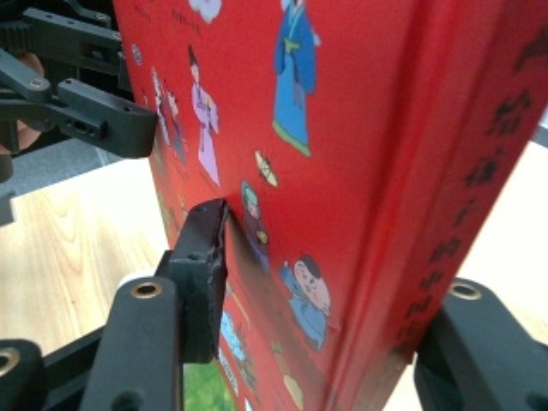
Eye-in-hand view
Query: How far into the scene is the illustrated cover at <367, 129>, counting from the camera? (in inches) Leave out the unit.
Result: 2.0
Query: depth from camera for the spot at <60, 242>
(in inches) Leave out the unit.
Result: 12.7
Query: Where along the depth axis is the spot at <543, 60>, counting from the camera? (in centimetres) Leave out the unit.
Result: 3.6
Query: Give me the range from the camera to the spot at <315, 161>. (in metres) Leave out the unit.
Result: 0.055
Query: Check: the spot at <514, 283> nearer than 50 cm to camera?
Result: yes
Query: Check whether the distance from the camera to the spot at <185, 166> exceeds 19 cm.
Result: no
